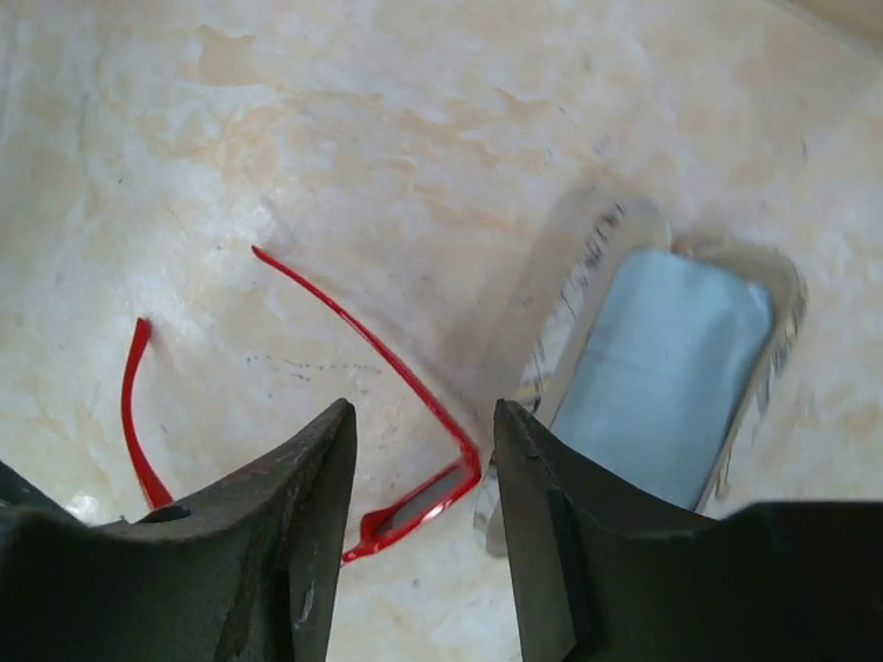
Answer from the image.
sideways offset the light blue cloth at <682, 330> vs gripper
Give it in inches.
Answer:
For the light blue cloth at <682, 330>: 4.3 inches right.
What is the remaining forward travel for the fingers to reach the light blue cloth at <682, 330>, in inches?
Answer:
Approx. 2.8 inches.
